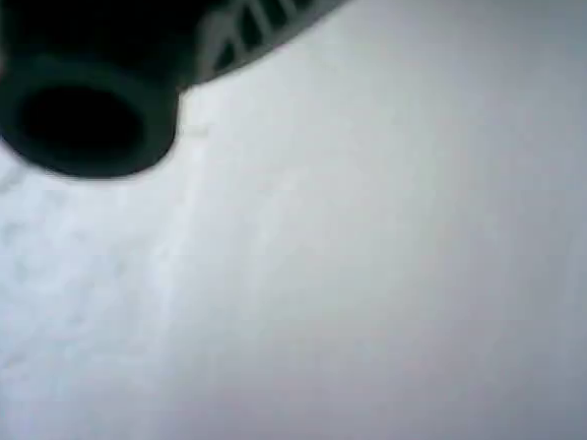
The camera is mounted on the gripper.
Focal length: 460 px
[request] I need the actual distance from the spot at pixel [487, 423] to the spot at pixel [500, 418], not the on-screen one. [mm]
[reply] 7 millimeters
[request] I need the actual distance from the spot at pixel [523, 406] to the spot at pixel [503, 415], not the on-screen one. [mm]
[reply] 11 millimeters
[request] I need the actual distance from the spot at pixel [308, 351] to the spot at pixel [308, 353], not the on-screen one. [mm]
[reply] 1 millimeter
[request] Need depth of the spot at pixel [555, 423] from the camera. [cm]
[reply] 24 centimeters
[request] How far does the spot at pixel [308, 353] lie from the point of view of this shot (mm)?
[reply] 234 millimeters
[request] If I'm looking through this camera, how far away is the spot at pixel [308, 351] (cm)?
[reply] 23 centimeters
